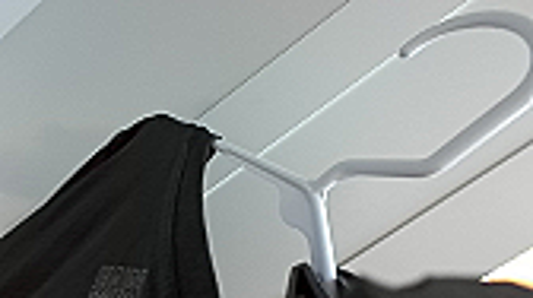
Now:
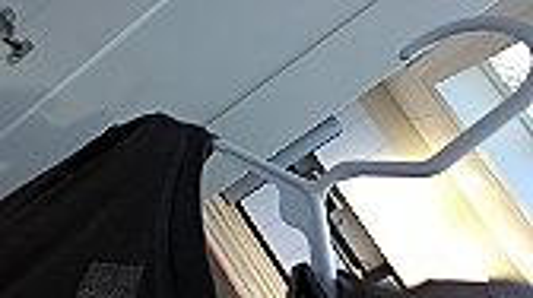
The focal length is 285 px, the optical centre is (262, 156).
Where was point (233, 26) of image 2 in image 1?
[240, 247]
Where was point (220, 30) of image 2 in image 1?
[227, 249]
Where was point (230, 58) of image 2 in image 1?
[236, 279]
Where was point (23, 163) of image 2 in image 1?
out of view
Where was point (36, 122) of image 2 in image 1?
out of view
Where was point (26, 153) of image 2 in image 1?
out of view
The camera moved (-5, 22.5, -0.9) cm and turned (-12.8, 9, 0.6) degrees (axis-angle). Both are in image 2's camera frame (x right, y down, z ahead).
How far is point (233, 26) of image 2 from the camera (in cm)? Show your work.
Same point in image 1: (240, 247)
Lens distortion: small
With the camera's turn undone = (240, 247) rotated by (12.8, -9, -0.6) degrees = (197, 182)
Parallax in y = 182 - 26 = 156 px
Pixels from centre = 182 - 156 = 26 px
Depth = (focal length × move down - pixels from centre × move ahead) / parallax = (285 × 22.5 - 26 × (-0.9)) / 156 = (6412.5 - (-23.4)) / 156 = 6435.9 / 156 = 41.3 cm
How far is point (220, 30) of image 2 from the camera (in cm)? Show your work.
Same point in image 1: (227, 249)
Lens distortion: small
With the camera's turn undone = (227, 249) rotated by (12.8, -9, -0.6) degrees = (184, 185)
Parallax in y = 185 - 30 = 155 px
Pixels from centre = 185 - 156 = 29 px
Depth = (focal length × move down - pixels from centre × move ahead) / parallax = (285 × 22.5 - 29 × (-0.9)) / 155 = (6412.5 - (-26.1)) / 155 = 6438.6 / 155 = 41.5 cm
